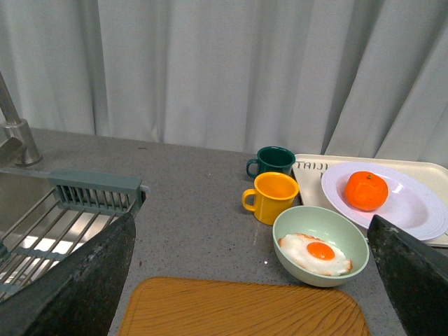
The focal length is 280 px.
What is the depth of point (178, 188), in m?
0.569
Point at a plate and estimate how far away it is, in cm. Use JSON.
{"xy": [410, 210], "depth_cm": 54.1}
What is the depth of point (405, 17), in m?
0.505
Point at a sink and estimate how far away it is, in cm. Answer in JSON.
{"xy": [42, 230], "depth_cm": 53.6}
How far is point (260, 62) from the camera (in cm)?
59.0
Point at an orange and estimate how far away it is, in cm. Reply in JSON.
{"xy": [366, 190], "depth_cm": 50.9}
